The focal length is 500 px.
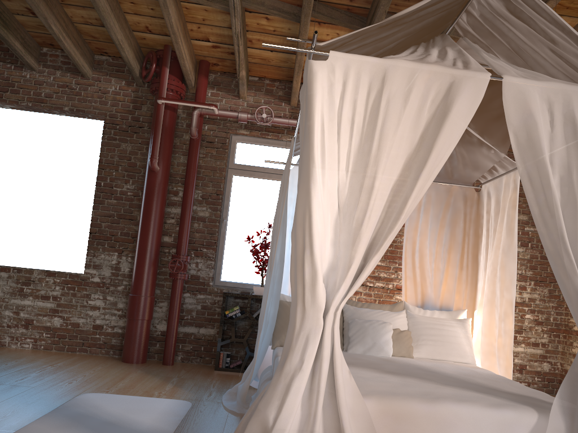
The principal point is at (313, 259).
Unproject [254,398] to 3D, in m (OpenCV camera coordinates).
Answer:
(-0.47, 1.13, 4.05)

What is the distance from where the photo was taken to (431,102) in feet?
7.79

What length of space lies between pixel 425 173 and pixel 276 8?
9.31 ft

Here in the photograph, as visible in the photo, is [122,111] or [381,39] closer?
[381,39]

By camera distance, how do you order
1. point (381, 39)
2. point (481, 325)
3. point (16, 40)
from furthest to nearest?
1. point (16, 40)
2. point (481, 325)
3. point (381, 39)

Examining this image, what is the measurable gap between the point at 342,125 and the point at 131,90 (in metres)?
4.25

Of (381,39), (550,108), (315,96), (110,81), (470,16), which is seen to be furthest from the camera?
(110,81)

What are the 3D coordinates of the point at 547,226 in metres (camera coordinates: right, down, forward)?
(1.13, -0.16, 2.42)

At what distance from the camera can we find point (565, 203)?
244cm

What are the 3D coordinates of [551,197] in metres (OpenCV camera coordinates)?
(1.12, -0.29, 2.36)

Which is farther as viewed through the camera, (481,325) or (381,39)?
(481,325)

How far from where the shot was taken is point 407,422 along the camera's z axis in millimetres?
2402

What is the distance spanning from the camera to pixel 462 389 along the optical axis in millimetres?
2845

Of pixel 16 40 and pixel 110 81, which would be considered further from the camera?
pixel 110 81

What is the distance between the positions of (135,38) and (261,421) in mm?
4552

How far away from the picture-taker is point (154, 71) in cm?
529

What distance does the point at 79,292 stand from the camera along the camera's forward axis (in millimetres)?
5535

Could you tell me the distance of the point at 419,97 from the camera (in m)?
2.35

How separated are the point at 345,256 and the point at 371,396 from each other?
72cm

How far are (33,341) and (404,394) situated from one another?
181 inches

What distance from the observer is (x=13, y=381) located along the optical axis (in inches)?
157

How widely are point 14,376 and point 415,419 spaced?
3483mm

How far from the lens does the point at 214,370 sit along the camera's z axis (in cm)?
533
